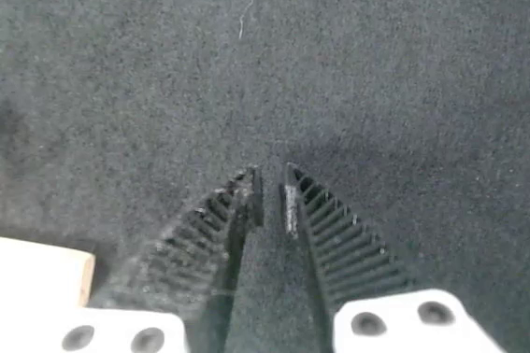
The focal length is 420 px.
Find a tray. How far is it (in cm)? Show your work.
Position in the image: (42, 274)
Edge pixels: (47, 245), (47, 309)
Size in pixels = 309 - 245 = 64 px
True size ≈ 2.0 cm
Depth = focal length × true size / size in pixels = 420 × 2.0 / 64 = 13.1 cm
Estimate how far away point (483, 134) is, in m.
0.145
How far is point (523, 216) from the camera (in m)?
0.145
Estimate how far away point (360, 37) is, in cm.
14.4
